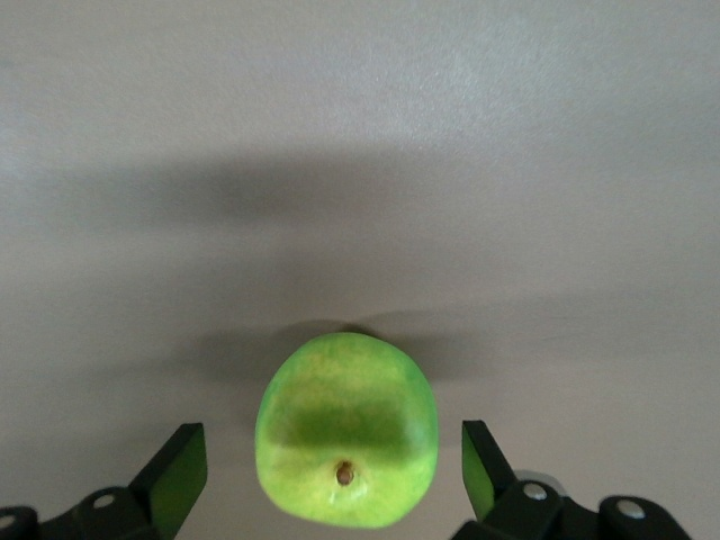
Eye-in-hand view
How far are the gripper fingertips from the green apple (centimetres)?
Around 0.6 centimetres to the green apple.
